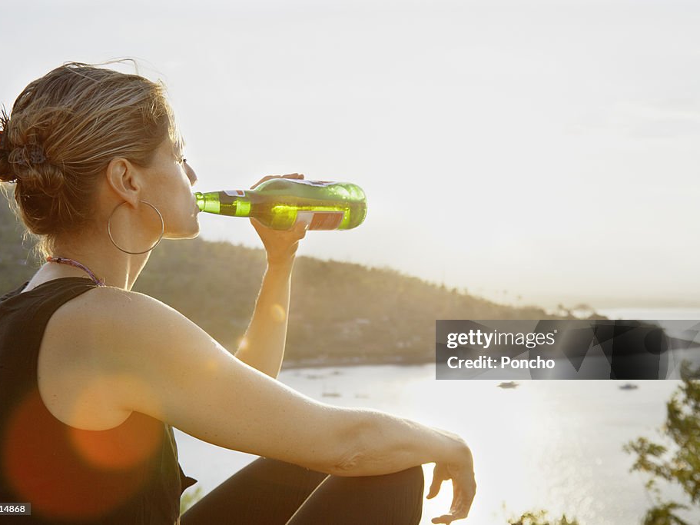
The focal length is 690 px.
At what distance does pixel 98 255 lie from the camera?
1.08 meters

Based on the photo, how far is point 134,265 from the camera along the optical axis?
3.77 feet

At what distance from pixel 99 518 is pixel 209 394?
0.22m

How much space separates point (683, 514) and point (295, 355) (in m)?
12.8

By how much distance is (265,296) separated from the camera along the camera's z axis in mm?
1666

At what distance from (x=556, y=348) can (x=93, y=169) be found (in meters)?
6.60

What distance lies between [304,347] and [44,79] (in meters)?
14.8

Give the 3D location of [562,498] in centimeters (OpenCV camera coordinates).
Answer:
(457, 506, 1483)

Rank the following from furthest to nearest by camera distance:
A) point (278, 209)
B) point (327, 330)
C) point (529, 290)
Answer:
1. point (327, 330)
2. point (529, 290)
3. point (278, 209)

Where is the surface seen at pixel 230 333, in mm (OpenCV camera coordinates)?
(-2564, 1514, 14886)

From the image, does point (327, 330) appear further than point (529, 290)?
Yes

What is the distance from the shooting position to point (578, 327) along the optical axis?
5.71 metres

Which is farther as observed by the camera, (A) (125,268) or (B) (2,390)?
(A) (125,268)

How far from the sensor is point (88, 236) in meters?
1.07

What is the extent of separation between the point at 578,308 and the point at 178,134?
138 inches

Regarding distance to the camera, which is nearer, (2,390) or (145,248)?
(2,390)

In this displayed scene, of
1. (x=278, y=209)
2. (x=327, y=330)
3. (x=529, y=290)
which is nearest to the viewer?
(x=278, y=209)

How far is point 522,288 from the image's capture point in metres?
14.4

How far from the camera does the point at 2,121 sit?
1113mm

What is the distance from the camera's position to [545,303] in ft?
23.5

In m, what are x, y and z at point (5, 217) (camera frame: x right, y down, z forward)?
(-8.17, -1.08, 16.58)

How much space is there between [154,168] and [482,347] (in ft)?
19.2

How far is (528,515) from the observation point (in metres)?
2.19
